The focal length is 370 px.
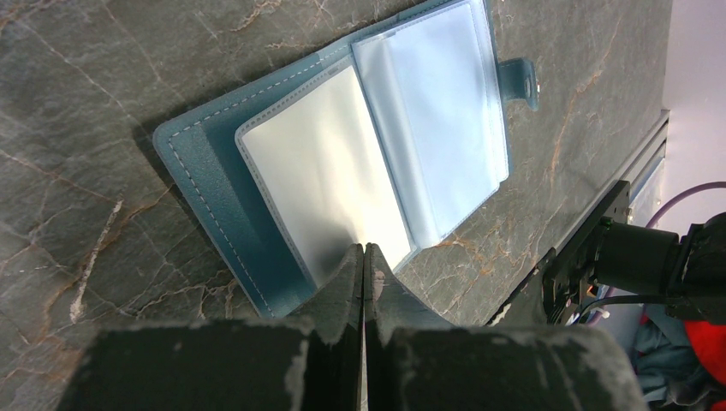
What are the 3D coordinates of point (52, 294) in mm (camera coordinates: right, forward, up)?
(-79, 92, -22)

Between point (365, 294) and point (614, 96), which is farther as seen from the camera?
point (614, 96)

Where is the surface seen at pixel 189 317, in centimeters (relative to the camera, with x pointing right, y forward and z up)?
(-5.6, 11.6, -3.5)

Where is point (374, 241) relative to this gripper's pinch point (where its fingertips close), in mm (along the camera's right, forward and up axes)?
(4, 10, 4)

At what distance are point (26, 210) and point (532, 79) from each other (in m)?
0.201

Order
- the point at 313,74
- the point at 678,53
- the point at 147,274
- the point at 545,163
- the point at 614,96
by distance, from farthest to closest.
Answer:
the point at 678,53 > the point at 614,96 > the point at 545,163 > the point at 313,74 > the point at 147,274

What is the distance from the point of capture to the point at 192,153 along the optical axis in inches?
4.14

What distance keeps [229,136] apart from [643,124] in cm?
50.6

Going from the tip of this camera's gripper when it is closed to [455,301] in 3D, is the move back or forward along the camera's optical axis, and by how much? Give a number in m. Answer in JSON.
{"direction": "forward", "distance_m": 0.071}

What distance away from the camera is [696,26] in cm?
45.1

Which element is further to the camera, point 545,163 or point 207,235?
point 545,163

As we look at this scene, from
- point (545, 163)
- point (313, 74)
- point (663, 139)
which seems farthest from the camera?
point (663, 139)

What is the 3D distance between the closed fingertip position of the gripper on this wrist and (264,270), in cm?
4.0

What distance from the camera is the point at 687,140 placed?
0.526 m

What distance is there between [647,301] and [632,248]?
0.048 metres

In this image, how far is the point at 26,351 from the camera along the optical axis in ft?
0.295

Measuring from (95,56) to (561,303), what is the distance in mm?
340

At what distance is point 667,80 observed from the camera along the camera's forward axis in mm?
499

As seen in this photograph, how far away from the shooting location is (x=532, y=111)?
24.5cm

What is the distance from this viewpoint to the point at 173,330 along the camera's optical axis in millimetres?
33

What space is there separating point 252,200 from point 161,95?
0.039 meters

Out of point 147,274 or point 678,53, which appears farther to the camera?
point 678,53

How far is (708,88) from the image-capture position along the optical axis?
479 mm

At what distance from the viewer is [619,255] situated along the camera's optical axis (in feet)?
1.088

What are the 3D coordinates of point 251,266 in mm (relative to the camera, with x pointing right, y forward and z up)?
(-39, 124, -20)

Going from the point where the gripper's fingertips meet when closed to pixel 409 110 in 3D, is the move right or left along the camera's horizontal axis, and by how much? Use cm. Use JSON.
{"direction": "right", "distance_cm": 1.8}
